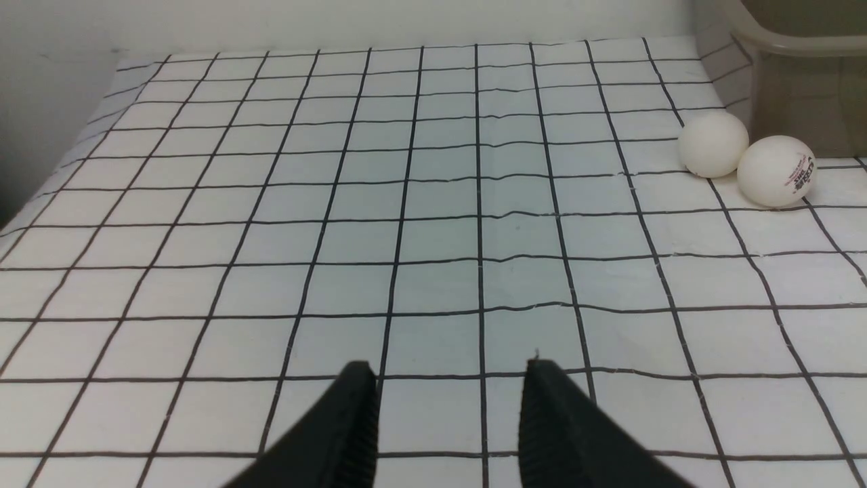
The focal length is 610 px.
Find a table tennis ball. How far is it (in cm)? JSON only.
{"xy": [714, 137], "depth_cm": 37.3}
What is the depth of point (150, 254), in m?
0.37
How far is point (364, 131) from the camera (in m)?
0.46
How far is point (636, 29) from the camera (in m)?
0.55
